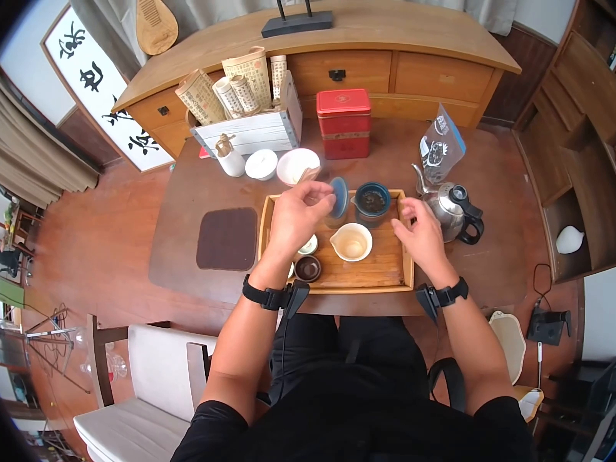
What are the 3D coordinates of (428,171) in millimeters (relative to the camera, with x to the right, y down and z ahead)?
(326, -161, 572)

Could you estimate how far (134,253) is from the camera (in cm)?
145.4

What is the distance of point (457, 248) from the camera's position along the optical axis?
51.6 cm

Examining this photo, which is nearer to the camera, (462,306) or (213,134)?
(462,306)

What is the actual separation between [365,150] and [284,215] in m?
0.38

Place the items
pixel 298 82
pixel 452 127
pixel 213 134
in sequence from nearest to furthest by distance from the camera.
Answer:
pixel 452 127 → pixel 213 134 → pixel 298 82

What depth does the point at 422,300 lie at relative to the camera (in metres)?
0.40

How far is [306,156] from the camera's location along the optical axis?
623mm

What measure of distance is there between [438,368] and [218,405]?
545 mm

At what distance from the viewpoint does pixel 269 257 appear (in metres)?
0.35

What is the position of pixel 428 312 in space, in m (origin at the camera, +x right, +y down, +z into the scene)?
(0.228, 0.159, 0.395)

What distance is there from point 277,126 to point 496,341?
685 millimetres

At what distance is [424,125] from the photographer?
0.60 metres

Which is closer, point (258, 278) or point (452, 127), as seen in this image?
point (258, 278)

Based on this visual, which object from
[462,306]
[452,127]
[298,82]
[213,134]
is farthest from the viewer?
[298,82]

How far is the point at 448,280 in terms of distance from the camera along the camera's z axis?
352 mm

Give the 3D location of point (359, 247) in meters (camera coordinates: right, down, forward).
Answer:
(0.120, 0.038, 0.542)

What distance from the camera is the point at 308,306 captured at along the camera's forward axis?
0.59 m

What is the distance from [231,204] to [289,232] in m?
0.38

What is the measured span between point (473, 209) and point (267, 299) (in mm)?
428

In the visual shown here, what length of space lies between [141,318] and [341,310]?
4.727 feet

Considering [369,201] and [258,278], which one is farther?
[369,201]

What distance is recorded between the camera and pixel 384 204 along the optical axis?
49.2 cm
